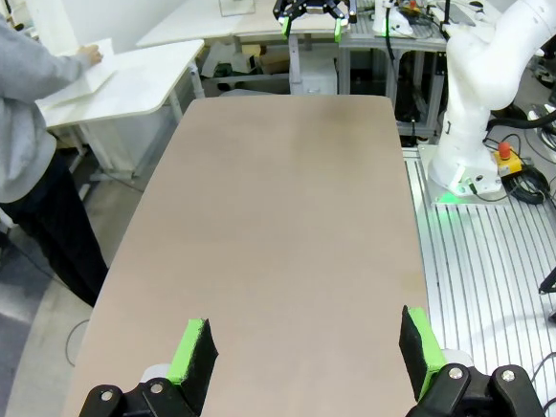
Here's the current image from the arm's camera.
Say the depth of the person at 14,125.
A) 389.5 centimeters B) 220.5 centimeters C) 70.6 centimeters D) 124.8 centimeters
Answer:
C)
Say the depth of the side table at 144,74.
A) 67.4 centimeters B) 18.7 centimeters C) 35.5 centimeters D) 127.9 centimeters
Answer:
D)
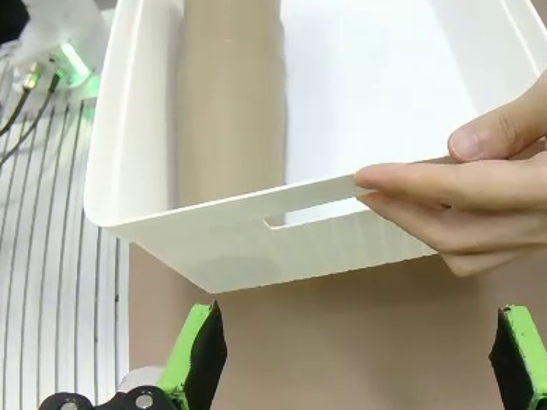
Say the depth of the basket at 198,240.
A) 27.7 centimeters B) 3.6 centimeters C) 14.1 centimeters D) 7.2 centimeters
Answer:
A)
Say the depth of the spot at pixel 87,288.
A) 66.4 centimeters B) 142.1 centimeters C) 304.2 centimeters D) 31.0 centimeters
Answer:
A)
